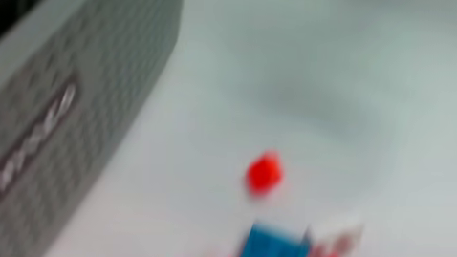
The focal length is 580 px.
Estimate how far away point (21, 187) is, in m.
0.219
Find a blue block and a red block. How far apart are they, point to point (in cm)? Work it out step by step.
Blue block: at (272, 256), depth ≈ 29.7 cm
Red block: at (263, 172), depth ≈ 32.5 cm
Gap across the image ≈ 3.7 cm
Depth gap = 32.5 − 29.7 = 2.8 cm
Total distance = √(gap across the image² + depth gap²) = √(3.7² + 2.8²) = 4.6 cm
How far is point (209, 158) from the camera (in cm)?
34.0
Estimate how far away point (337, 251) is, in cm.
31.2
